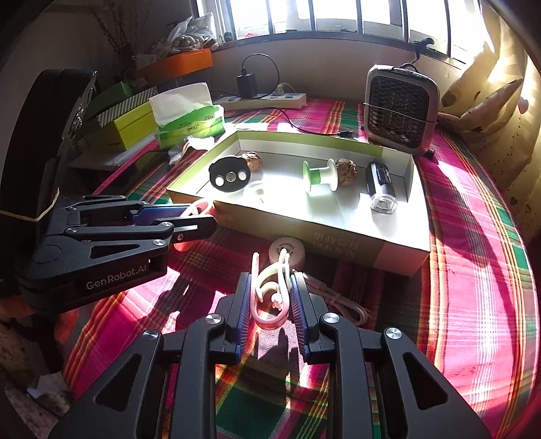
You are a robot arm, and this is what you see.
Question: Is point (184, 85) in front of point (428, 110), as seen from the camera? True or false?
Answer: False.

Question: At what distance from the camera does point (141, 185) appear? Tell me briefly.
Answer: I'd estimate 11.2 inches.

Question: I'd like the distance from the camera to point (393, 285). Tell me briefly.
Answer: I'd say 5.4 inches.

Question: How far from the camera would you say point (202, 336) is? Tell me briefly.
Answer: Somewhere near 2.6 inches.

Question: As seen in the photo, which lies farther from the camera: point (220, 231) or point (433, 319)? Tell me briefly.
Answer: Point (220, 231), by depth.

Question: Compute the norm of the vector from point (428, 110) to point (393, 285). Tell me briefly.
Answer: Looks like 9.4 inches.

